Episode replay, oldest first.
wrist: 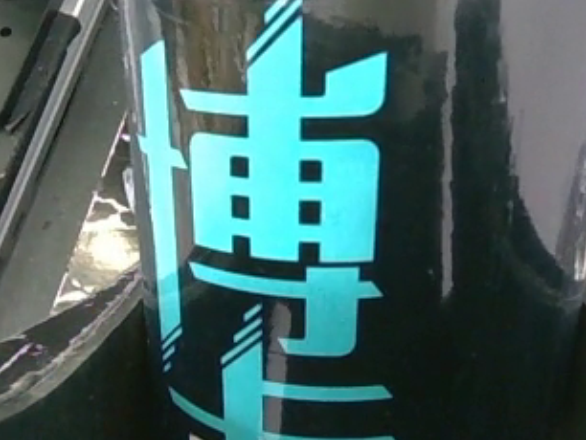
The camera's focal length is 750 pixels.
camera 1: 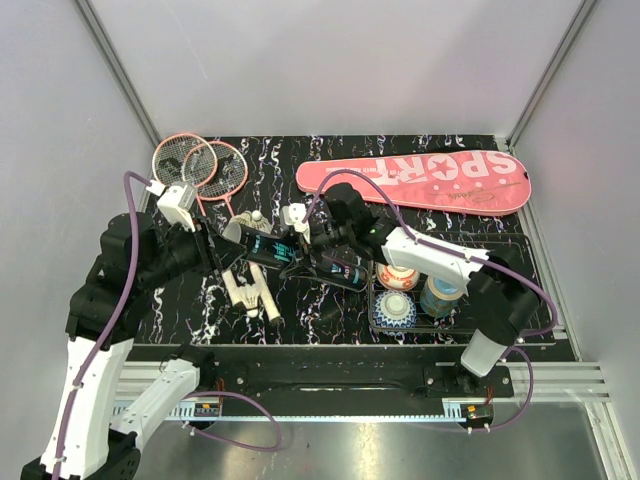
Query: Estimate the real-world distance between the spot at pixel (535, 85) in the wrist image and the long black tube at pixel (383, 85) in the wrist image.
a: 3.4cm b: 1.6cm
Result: b
